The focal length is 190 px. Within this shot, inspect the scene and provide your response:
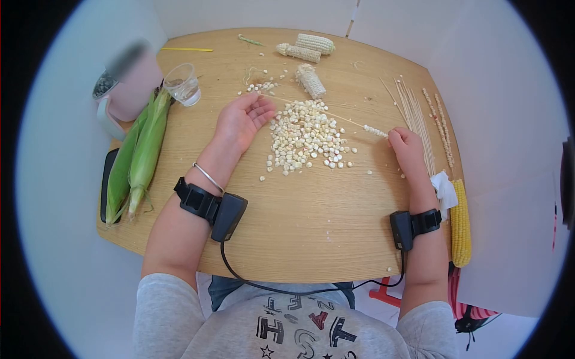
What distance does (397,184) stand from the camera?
0.319 metres

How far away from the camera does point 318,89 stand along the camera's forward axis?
0.317m

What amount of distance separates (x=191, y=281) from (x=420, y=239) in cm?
37.5

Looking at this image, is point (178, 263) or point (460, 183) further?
point (460, 183)

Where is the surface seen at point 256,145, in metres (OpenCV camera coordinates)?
(-0.068, -0.066, 0.309)

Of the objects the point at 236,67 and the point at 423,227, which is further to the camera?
the point at 236,67

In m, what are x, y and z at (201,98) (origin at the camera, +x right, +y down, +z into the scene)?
(-0.198, -0.181, 0.324)

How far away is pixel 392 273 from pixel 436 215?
130 mm

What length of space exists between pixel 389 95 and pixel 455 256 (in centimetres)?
41.1

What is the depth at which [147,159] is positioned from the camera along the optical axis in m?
0.242

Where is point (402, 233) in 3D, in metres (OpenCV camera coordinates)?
(0.177, 0.082, 0.261)

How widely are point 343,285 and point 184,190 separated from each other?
1.351 ft

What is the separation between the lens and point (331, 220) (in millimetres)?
290

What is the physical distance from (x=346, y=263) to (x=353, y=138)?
0.739 feet

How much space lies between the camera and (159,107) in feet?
0.884

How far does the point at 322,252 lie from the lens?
0.917 ft

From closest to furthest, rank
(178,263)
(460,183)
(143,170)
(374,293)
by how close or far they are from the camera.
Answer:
1. (178,263)
2. (143,170)
3. (460,183)
4. (374,293)

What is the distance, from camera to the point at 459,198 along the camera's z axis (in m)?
0.288

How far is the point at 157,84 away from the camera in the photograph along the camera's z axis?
0.275 meters

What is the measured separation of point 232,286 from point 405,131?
485mm

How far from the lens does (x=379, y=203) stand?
0.307 meters

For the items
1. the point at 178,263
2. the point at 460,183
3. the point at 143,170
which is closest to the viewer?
the point at 178,263

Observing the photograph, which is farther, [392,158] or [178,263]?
[392,158]
